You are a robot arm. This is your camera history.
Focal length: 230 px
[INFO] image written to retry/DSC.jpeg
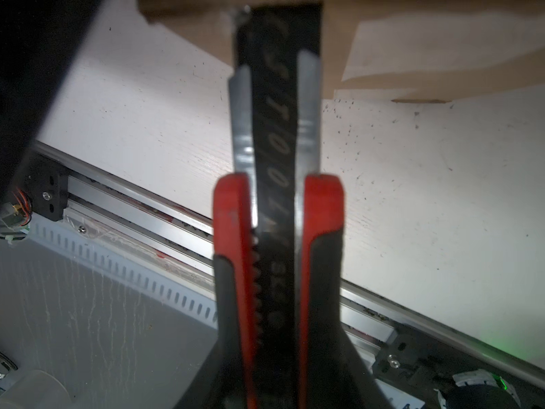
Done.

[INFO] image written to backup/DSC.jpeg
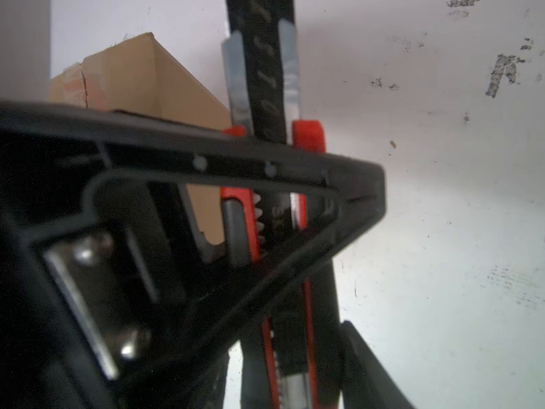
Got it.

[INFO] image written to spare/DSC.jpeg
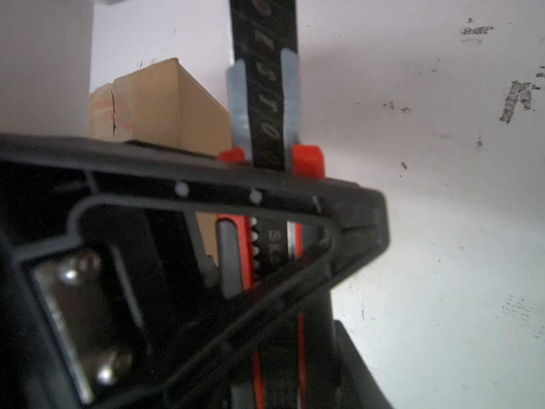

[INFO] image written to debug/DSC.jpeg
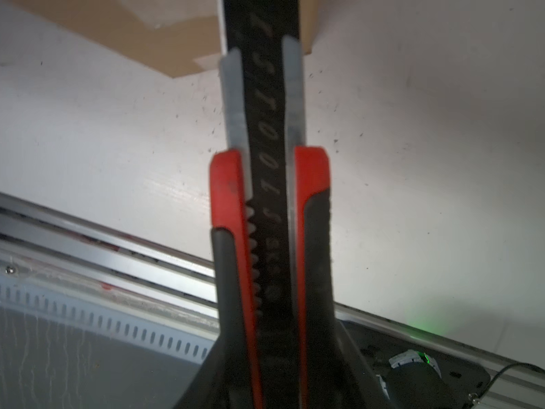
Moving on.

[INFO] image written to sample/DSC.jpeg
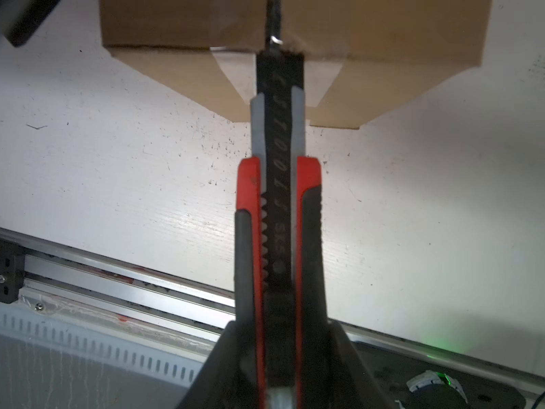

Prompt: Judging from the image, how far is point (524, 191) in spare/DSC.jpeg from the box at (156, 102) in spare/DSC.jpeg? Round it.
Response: approximately 14 inches

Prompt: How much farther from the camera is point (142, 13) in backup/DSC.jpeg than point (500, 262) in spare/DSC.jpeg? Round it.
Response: 8 inches

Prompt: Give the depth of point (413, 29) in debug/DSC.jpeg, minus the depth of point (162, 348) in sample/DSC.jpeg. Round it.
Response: -4 inches

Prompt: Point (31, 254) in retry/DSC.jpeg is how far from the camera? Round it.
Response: approximately 14 inches

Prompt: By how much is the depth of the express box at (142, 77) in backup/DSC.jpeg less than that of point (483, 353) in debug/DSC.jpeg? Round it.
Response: 4 inches

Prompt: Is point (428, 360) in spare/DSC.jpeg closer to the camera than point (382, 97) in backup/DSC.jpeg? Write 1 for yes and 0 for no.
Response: 1

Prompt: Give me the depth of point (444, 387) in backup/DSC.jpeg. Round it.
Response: approximately 9 inches

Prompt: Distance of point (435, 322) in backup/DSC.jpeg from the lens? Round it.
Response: approximately 9 inches

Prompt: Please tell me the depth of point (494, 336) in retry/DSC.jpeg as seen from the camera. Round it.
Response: approximately 9 inches

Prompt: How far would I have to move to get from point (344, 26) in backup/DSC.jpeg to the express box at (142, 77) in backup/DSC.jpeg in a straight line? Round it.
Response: approximately 10 inches

